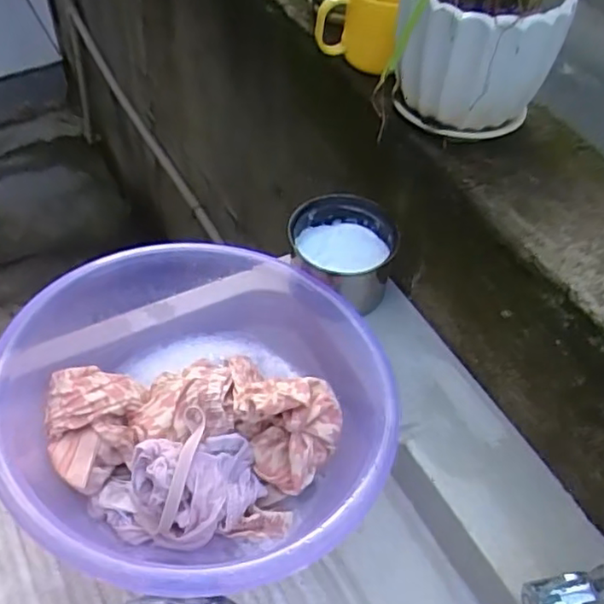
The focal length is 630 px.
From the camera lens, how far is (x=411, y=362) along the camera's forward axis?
0.602 metres

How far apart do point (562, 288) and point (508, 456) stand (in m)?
0.162

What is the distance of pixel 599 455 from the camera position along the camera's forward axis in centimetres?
49.4

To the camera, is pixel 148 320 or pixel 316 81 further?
pixel 316 81

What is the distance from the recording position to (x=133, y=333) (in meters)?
0.618

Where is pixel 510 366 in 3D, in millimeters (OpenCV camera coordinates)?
(181, 57, 548)

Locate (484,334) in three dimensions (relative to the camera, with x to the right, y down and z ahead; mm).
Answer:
(164, 30, 569)

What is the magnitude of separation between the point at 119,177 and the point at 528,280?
1.425 m

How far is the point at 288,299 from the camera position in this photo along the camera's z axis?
64.5 cm

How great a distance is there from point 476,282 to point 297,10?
1.144ft

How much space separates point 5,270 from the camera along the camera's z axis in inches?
63.83

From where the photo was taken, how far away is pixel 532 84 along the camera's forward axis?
53.3 cm

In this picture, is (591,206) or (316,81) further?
(316,81)

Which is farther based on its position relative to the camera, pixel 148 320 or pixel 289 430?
pixel 148 320

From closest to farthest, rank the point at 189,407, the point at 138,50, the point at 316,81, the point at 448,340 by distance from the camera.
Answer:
the point at 189,407 < the point at 448,340 < the point at 316,81 < the point at 138,50

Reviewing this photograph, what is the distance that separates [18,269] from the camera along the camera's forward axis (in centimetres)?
162.7

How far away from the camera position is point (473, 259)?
55.8 centimetres

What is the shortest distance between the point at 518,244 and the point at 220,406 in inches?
10.67

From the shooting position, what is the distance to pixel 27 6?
6.210 ft

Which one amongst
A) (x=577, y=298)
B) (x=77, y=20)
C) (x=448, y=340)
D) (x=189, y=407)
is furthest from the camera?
(x=77, y=20)

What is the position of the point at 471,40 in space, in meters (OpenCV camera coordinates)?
(0.124, -0.190, 0.487)

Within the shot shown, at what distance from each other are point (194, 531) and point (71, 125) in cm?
164.3

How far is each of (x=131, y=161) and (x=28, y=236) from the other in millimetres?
338
